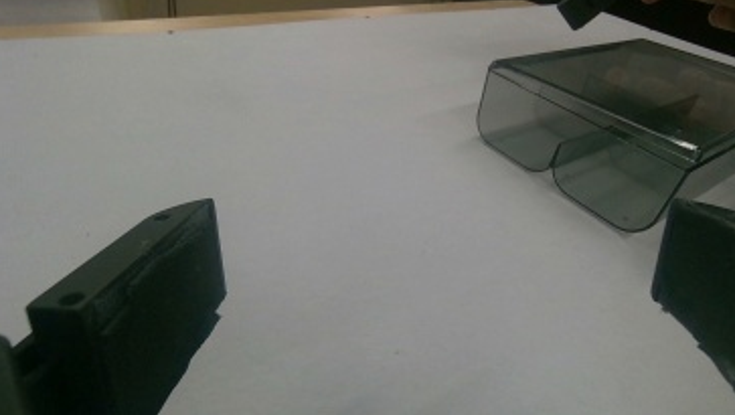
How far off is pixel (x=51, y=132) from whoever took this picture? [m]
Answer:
roughly 0.238 metres
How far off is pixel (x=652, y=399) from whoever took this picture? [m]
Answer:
roughly 0.143 metres
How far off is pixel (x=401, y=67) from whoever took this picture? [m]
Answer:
roughly 0.380 metres
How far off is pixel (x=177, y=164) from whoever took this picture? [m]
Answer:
roughly 0.225 metres
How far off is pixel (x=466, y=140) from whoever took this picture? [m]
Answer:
roughly 0.281 metres
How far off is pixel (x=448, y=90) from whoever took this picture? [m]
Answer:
roughly 0.350 metres
